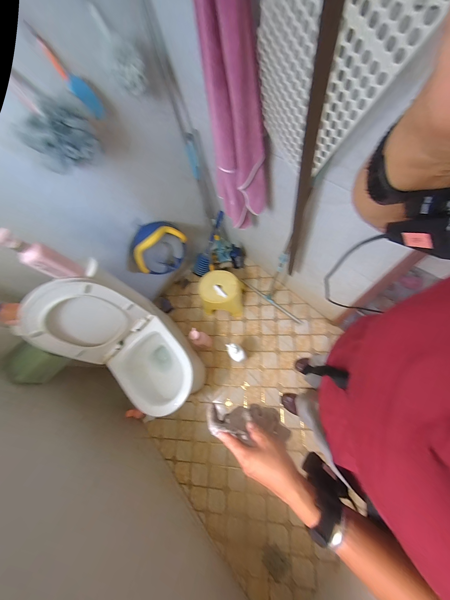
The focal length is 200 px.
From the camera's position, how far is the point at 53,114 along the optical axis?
56.6 centimetres

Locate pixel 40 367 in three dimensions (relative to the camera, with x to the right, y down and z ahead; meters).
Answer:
(-0.883, 0.323, 0.974)

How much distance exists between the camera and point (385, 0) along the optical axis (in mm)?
271

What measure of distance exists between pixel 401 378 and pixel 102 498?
123.1 centimetres

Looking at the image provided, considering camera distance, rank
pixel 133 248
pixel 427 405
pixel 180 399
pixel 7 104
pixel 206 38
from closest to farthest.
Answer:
pixel 427 405
pixel 206 38
pixel 7 104
pixel 180 399
pixel 133 248

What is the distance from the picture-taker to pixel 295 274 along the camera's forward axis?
115.7 centimetres

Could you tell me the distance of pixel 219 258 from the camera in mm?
1551

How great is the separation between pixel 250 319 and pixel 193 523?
1116 mm

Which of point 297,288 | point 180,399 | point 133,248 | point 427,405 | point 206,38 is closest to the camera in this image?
point 427,405

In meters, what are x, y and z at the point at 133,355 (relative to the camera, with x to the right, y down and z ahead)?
(-0.511, 0.306, 1.134)

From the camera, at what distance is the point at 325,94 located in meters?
0.394

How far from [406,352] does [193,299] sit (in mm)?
1372

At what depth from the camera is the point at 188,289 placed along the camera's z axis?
5.091ft

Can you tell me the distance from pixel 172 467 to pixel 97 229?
1325 millimetres

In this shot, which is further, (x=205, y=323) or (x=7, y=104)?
(x=205, y=323)

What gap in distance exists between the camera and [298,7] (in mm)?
338

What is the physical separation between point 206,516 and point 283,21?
1.748 metres

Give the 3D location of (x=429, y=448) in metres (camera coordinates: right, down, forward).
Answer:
(0.165, 0.120, 0.164)

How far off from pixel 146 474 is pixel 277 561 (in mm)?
727

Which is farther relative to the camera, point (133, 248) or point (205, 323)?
point (205, 323)

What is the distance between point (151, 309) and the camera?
1.137m

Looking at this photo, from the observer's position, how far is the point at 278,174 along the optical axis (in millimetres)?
718

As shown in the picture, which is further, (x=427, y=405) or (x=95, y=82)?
(x=95, y=82)
